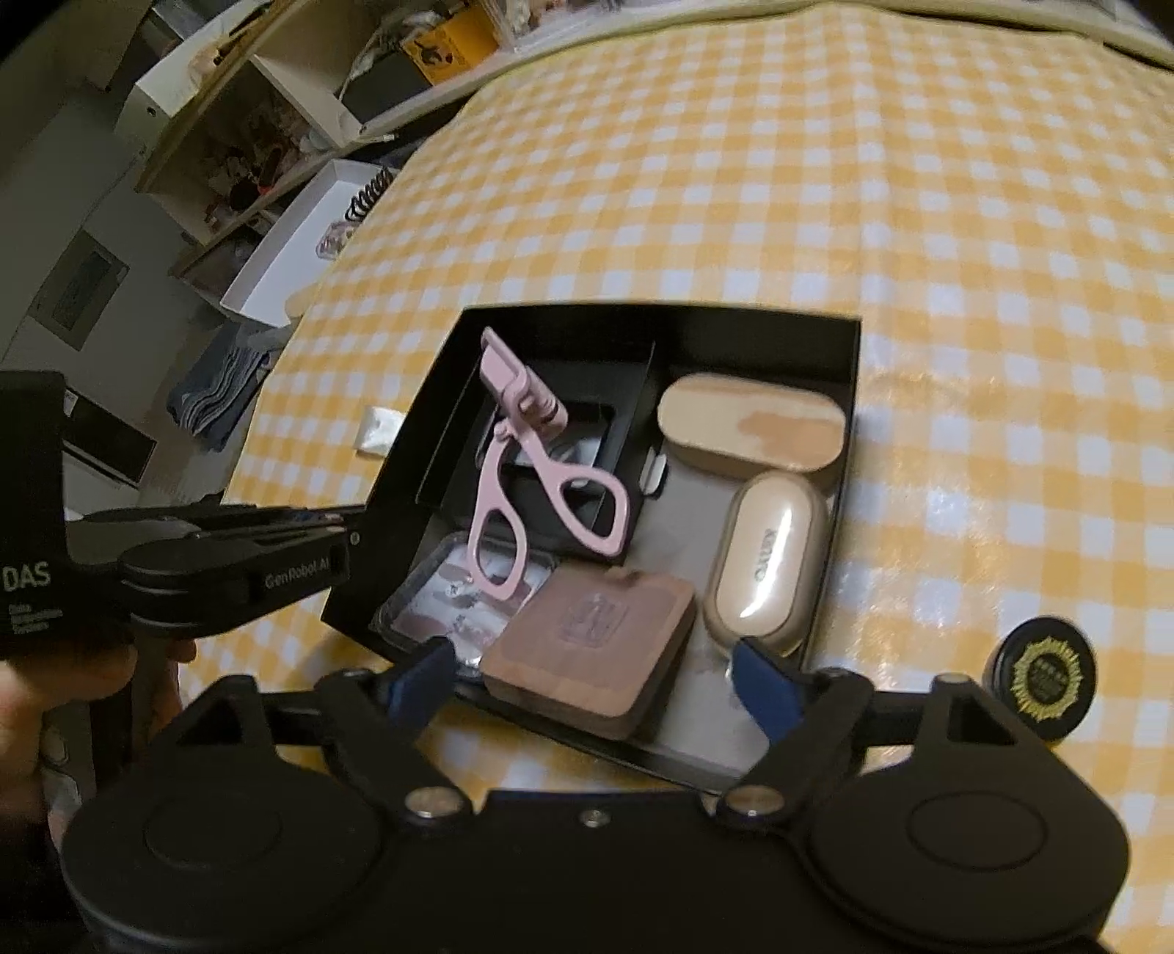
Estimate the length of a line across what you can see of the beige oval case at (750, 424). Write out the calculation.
Physical span ≈ 4.5 cm
Opposite edges: (740, 478), (759, 381)
Span in the image = √((759 − 740)² + (478 − 381)²) = 99 px
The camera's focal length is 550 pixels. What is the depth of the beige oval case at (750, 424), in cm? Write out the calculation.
Distance from the camera = focal length × physical span ÷ span in the image = 550 × 4.5 ÷ 99 = 25.0 cm
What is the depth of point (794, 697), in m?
0.094
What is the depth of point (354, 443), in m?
0.357
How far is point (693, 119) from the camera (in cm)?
34.4
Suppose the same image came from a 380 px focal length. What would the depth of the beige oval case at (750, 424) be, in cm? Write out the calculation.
Distance from the camera = focal length × physical span ÷ span in the image = 380 × 4.5 ÷ 99 = 17.3 cm
